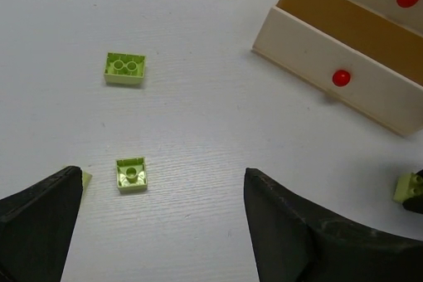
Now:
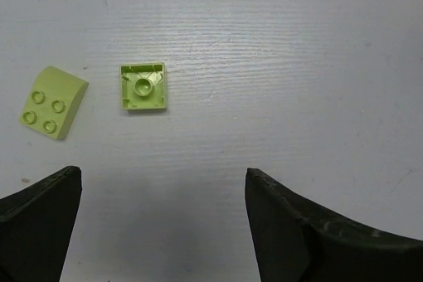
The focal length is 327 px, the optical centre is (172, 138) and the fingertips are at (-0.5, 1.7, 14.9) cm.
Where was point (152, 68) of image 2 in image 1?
[136, 161]
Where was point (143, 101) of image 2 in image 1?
[131, 183]
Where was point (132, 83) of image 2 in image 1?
[123, 172]
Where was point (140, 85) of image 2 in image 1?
[128, 174]
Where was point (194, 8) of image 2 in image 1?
[160, 126]
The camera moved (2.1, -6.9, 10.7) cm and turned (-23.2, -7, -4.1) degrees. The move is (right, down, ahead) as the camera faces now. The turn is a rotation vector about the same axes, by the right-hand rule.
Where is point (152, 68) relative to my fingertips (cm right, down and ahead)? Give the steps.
Match in image 1: (136, 161)
Lens distortion: small
Corrected for the turn = (136, 161) rotated by (23.2, 7, 4.1) degrees = (179, 23)
Shift in y = 23 - 68 = -45 px
Pixels from centre = 23 - 138 = -115 px
Depth = (focal length * move down - pixels from centre * move ahead) / shift = (327 * (-6.9) - (-115) * 10.7) / (-45) = (-2256.3 - (-1230.5)) / (-45) = -1025.8 / (-45) = 22.8 cm
Right of the camera = (x - centre x) * depth / focal length = (152 - 172) * 22.8 / 327 = -1.4 cm
Down from the camera = (y - centre y) * depth / focal length = (68 - 138) * 22.8 / 327 = -4.9 cm
Offset = (right, down, depth) - fingertips = (-1.4, -4.9, 22.8) - (-0.5, 1.7, 14.9) = (-0.9, -6.6, 7.9) cm
Between the fingers? no
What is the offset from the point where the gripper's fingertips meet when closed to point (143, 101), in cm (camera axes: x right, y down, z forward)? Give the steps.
Match in image 1: (131, 183)
Lens distortion: small
Corrected for the turn = (131, 183) rotated by (23.2, 7, 4.1) degrees = (173, 47)
Shift in y = 47 - 101 = -54 px
Pixels from centre = 47 - 138 = -91 px
Depth = (focal length * move down - pixels from centre * move ahead) / shift = (327 * (-6.9) - (-91) * 10.7) / (-54) = (-2256.3 - (-973.7)) / (-54) = -1282.6 / (-54) = 23.8 cm
Right of the camera = (x - centre x) * depth / focal length = (143 - 172) * 23.8 / 327 = -2.1 cm
Down from the camera = (y - centre y) * depth / focal length = (101 - 138) * 23.8 / 327 = -2.7 cm
Offset = (right, down, depth) - fingertips = (-2.1, -2.7, 23.8) - (-0.5, 1.7, 14.9) = (-1.6, -4.4, 8.9) cm
Between the fingers? no
